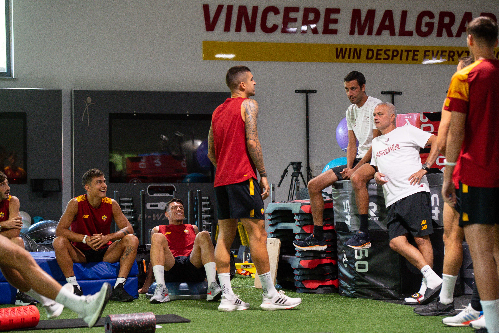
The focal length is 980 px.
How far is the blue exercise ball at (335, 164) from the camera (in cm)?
1029.7
